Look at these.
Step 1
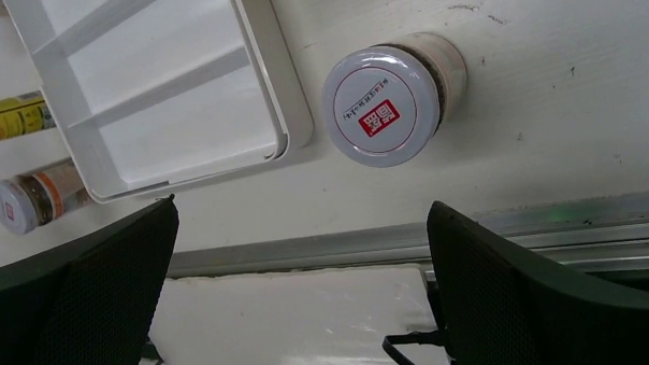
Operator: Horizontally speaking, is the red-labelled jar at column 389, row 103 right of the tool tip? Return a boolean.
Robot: True
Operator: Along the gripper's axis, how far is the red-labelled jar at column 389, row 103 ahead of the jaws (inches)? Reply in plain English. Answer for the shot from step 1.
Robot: The approach depth from the fingertips to the red-labelled jar at column 389, row 103 is about 2.8 inches.
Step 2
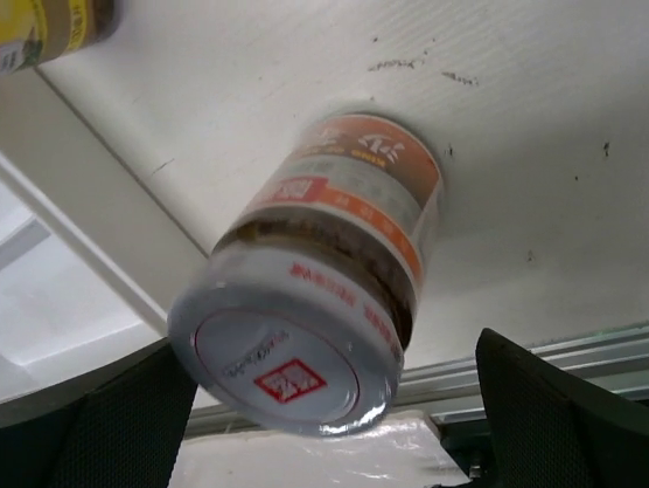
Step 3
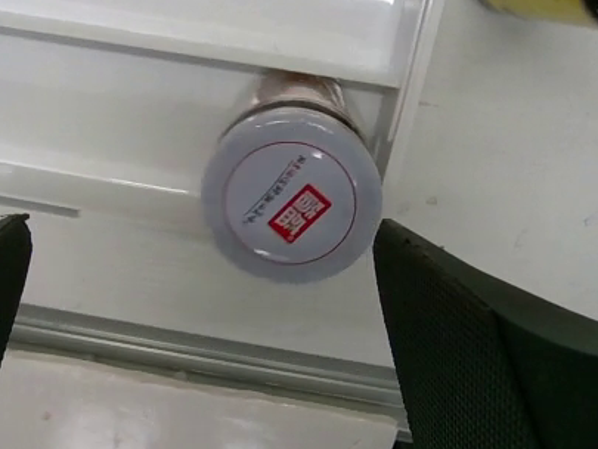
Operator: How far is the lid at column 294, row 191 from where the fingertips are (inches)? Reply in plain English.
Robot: The separation between the fingertips and the lid at column 294, row 191 measures 2.1 inches.
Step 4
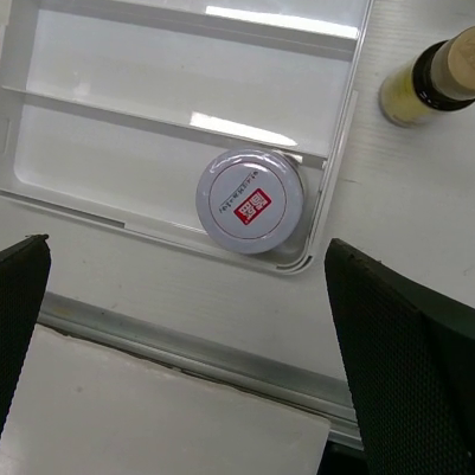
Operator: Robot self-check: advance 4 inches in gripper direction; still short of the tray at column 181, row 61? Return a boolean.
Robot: True
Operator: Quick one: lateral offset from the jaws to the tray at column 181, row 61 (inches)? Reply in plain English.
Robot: The lateral move that lines the hand up with the tray at column 181, row 61 is 0.5 inches to the left.
